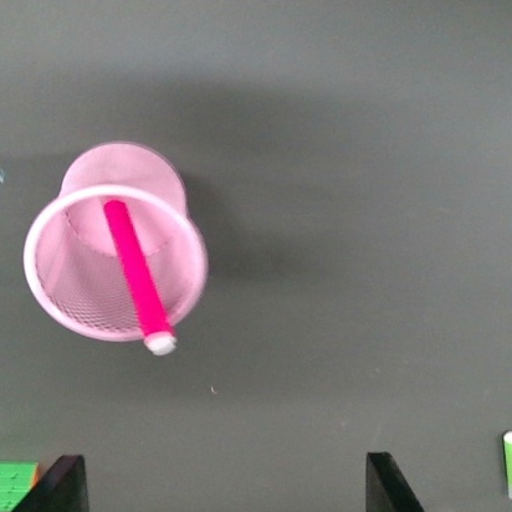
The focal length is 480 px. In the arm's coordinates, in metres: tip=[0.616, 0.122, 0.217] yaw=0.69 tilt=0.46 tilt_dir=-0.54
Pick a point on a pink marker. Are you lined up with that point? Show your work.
Pink marker: at (157, 329)
Where the gripper would land: (192, 239)
Error right in the image: about -0.025 m
Error up in the image: about -0.004 m
Image right, in the arm's axes = (cos(yaw), sin(yaw)) = (cos(0.69), sin(0.69)) = (0.771, 0.637)
Image up, in the arm's axes = (-sin(yaw), cos(yaw)) = (-0.637, 0.771)
Move = error right * image right + error up * image up = -0.025 * (0.771, 0.637) + (-0.004) * (-0.637, 0.771) = (-0.017, -0.019) m
New position = tip + move = (0.616, 0.122) + (-0.017, -0.019) = (0.599, 0.103) m
Distance to move = sqrt((-0.017)^2 + (-0.019)^2) = 0.025 m
Lined up (within 0.02 m)? 0.025 >= 0.02, so no
